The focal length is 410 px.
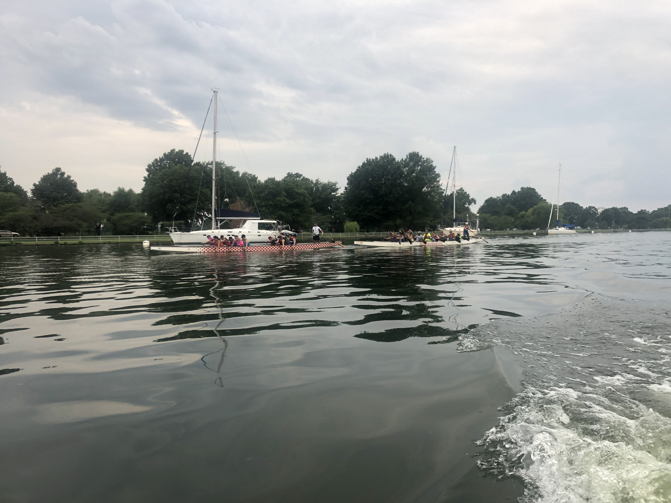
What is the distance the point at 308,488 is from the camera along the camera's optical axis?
2.42 metres

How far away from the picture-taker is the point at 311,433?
3.08m

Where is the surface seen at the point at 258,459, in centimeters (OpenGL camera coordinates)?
(-51, -139, -272)

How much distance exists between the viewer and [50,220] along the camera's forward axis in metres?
49.3

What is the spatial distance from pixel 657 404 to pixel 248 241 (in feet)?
103

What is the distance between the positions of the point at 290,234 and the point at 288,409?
1339 inches

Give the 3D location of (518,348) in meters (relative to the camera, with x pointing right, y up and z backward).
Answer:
(2.34, -1.24, -5.18)

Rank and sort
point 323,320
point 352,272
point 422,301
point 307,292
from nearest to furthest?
point 323,320 < point 422,301 < point 307,292 < point 352,272

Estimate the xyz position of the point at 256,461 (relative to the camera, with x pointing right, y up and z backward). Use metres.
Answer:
(-0.53, -1.39, -2.69)

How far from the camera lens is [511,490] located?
2.39 meters

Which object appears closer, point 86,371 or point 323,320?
point 86,371

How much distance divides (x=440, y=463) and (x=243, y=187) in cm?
7609

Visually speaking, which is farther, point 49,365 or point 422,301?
point 422,301

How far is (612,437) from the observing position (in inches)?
116

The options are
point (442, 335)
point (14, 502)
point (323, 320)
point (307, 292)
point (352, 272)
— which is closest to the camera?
point (14, 502)

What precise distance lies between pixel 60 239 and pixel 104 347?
4715 cm

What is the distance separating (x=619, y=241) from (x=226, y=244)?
42185 millimetres

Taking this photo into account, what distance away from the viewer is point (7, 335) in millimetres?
6309

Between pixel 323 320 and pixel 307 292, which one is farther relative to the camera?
pixel 307 292

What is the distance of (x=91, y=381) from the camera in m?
4.26

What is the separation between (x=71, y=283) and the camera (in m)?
12.9

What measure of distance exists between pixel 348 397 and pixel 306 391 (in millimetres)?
432

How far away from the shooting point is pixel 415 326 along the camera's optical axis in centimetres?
656
